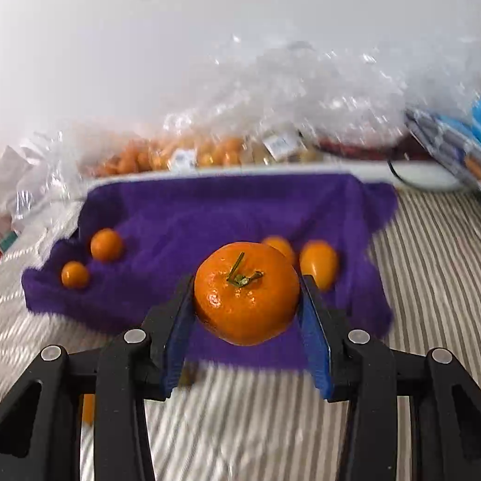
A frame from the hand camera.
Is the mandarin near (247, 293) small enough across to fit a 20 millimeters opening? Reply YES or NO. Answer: NO.
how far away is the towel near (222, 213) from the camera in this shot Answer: The depth is 34.2 centimeters.
